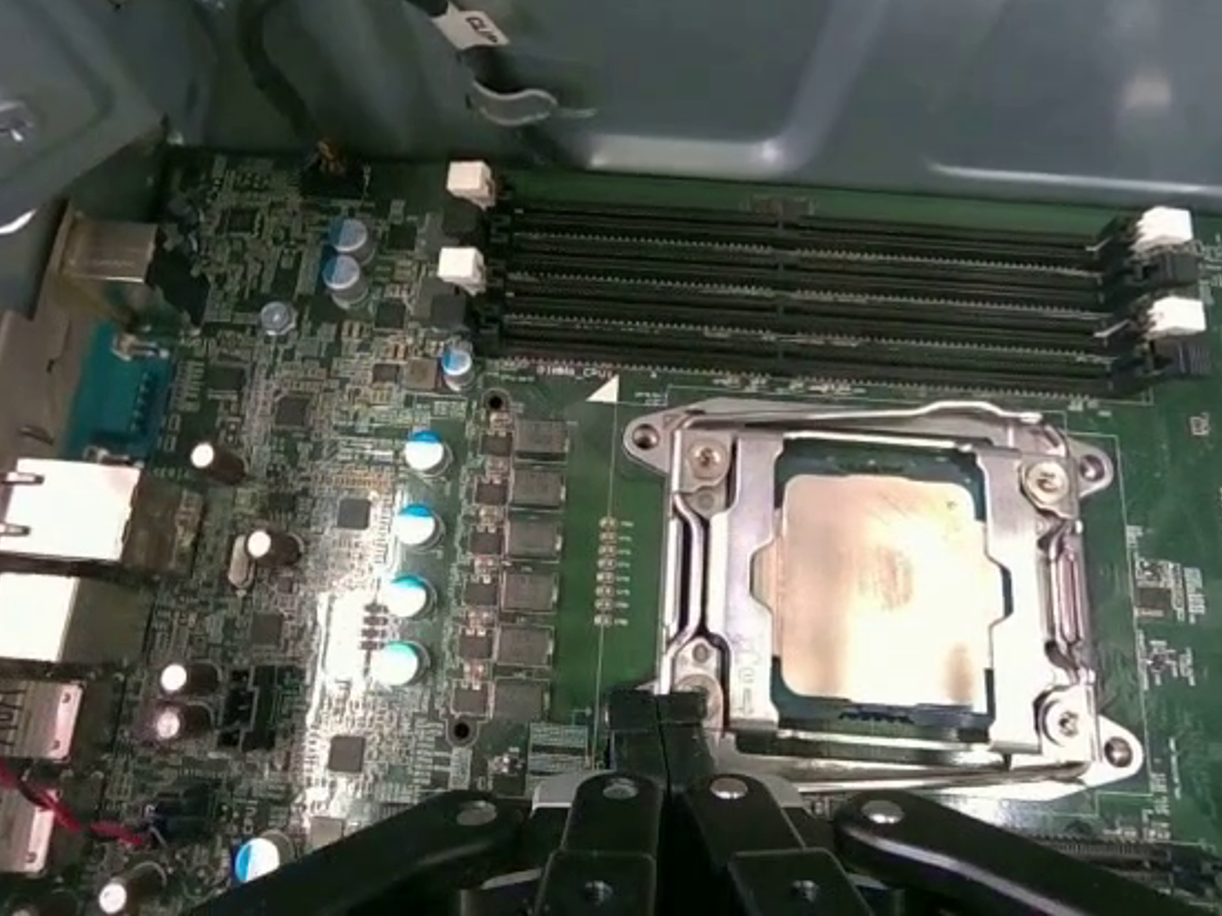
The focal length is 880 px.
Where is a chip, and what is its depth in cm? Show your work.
Pixel: (522, 644)
Edges: (495, 646), (551, 646)
Apparent size = 551 − 495 = 56 px
Real size ≈ 1.1 cm
Distance = focal length × real size ÷ apparent size = 880 × 1.1 ÷ 56 = 17.3 cm
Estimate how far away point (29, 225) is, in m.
0.160
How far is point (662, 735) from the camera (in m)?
0.134
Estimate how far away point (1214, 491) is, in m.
0.184
